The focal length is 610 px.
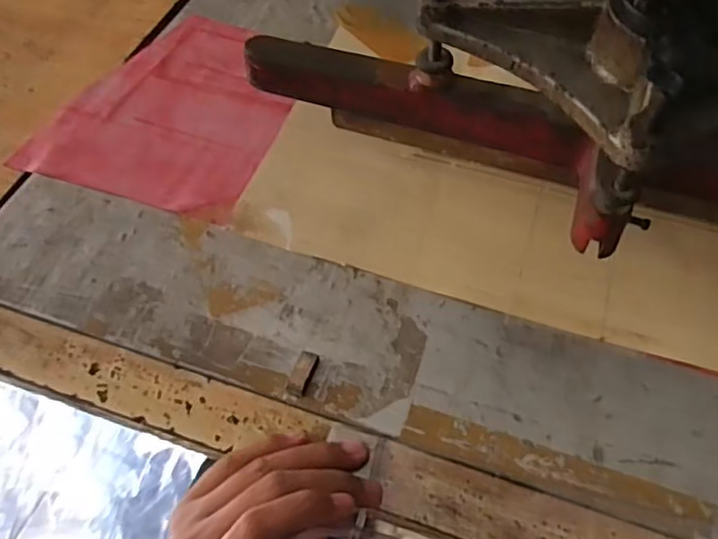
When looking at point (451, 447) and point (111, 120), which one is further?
point (111, 120)

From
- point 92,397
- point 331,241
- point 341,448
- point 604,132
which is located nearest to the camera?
point 604,132

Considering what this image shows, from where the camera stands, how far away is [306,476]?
31.2 cm

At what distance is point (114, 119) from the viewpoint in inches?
18.86

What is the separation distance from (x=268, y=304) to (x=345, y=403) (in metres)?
0.080

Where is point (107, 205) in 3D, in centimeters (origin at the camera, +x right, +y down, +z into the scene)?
(-17.0, -4.5, 43.6)

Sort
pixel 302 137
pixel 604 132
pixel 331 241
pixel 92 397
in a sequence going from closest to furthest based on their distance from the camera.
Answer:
pixel 604 132, pixel 92 397, pixel 331 241, pixel 302 137

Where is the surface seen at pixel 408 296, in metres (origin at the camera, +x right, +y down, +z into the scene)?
(0.033, 0.016, 0.389)

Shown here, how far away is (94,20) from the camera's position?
21.64 inches

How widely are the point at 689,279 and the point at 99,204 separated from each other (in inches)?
15.73

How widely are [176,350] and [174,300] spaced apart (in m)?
0.033

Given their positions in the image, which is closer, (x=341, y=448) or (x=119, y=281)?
(x=341, y=448)

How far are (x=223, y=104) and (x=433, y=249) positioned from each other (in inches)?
8.23

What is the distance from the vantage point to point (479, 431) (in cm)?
34.5

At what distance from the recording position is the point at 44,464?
127.2 cm

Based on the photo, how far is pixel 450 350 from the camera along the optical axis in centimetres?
37.0

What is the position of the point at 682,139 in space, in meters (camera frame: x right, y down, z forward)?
(0.163, -0.065, 0.289)

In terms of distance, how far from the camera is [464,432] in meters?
0.346

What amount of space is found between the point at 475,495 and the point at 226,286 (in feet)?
0.635

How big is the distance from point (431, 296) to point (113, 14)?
0.396 meters

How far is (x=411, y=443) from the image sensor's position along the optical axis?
345 millimetres

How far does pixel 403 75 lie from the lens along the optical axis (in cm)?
37.8

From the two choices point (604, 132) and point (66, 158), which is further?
point (66, 158)
